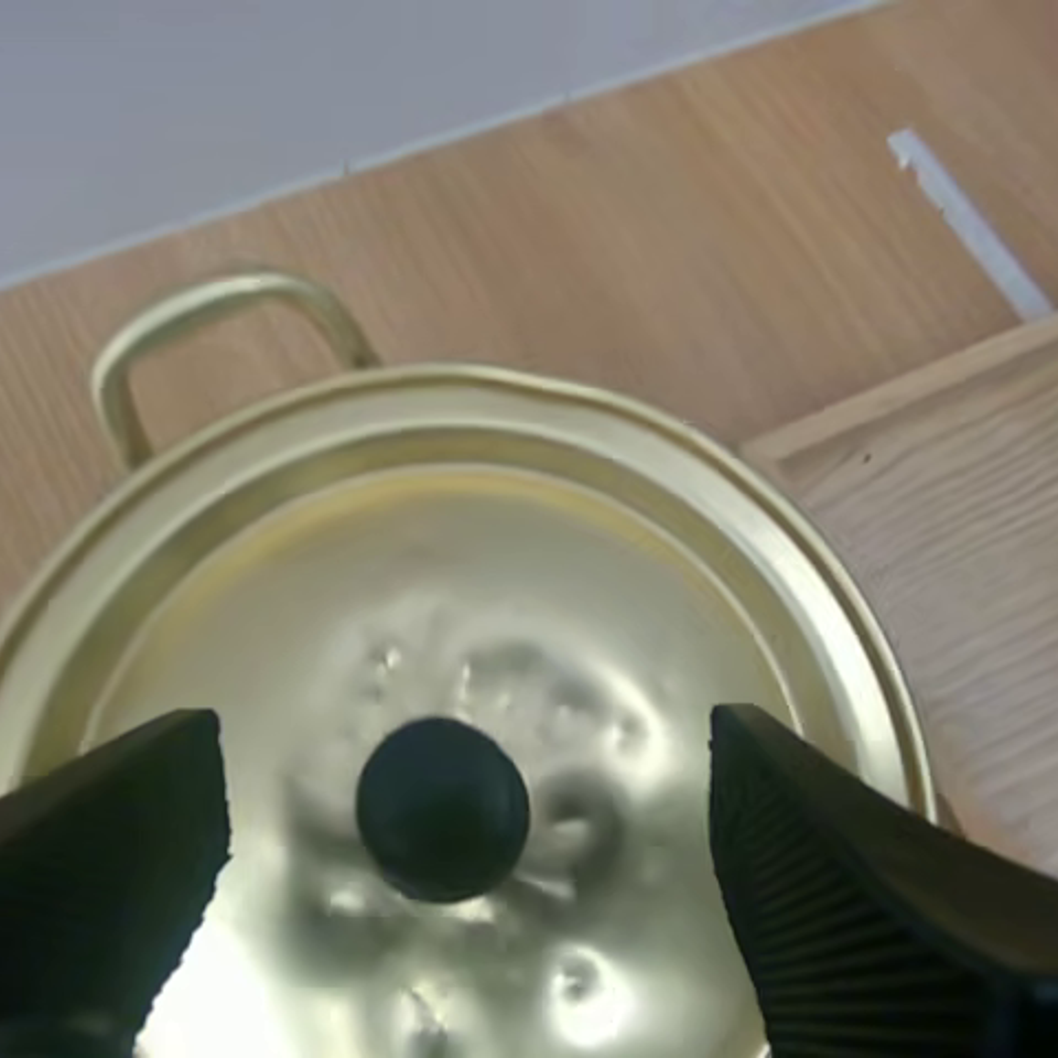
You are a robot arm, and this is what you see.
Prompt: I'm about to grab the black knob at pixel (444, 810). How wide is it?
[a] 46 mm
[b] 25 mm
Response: b

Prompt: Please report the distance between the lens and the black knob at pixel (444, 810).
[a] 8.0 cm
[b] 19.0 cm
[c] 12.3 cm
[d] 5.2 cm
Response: c

